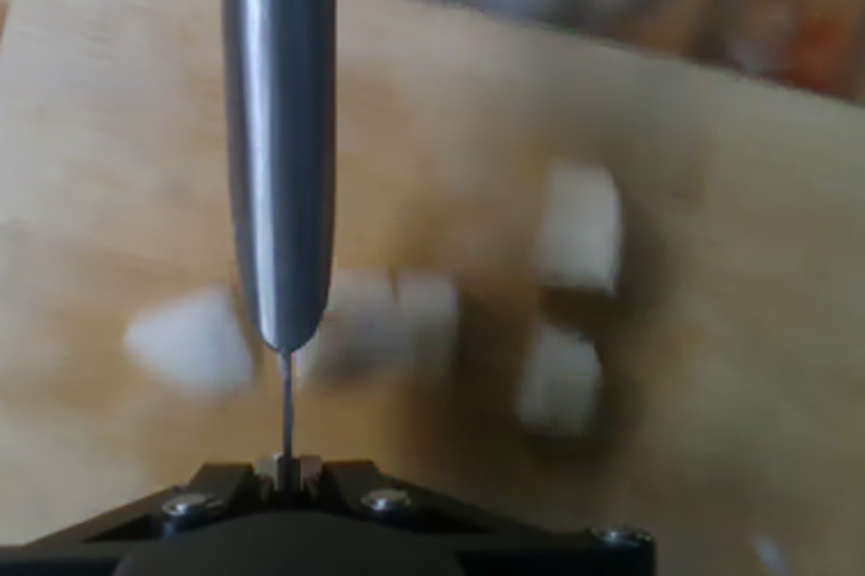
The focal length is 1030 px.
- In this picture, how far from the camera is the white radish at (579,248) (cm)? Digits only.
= 29
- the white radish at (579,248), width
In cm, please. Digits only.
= 2
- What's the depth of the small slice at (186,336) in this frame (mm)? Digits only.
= 312
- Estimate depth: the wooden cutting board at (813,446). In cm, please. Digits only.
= 29
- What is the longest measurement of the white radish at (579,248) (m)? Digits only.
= 0.03
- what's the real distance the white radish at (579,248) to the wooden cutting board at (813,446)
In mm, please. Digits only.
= 86
